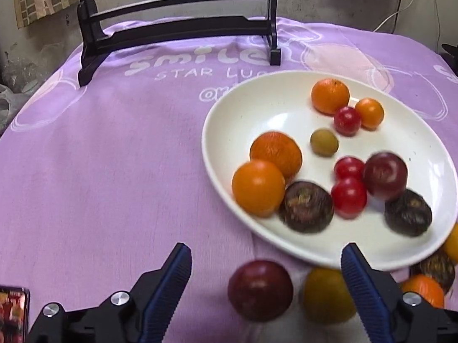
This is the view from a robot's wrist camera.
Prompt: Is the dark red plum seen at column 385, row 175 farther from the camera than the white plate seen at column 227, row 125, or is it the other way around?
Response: the white plate

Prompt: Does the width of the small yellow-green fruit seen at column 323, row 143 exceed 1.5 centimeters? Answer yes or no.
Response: yes

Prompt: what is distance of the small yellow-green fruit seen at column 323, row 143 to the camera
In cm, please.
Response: ~23.9 centimeters

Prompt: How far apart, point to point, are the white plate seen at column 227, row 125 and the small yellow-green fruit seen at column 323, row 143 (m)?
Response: ~0.095 meters

